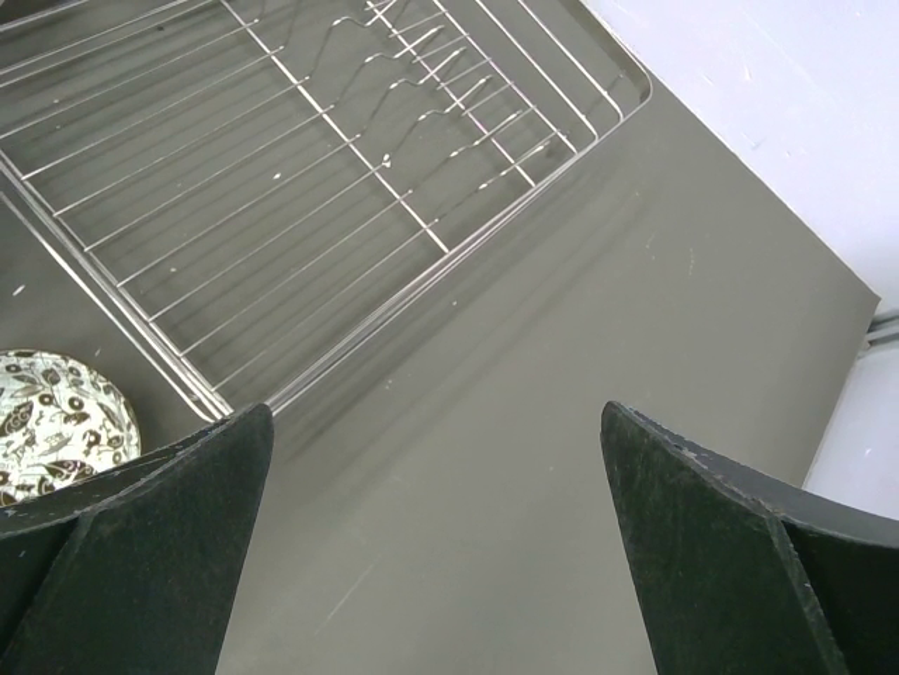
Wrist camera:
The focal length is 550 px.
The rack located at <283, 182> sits 33.1 centimetres from the gripper's fingertips.
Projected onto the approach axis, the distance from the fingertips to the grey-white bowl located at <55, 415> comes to 9.3 centimetres.
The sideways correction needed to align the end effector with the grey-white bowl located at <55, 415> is 22.8 centimetres to the left.
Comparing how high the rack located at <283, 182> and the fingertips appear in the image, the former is higher.
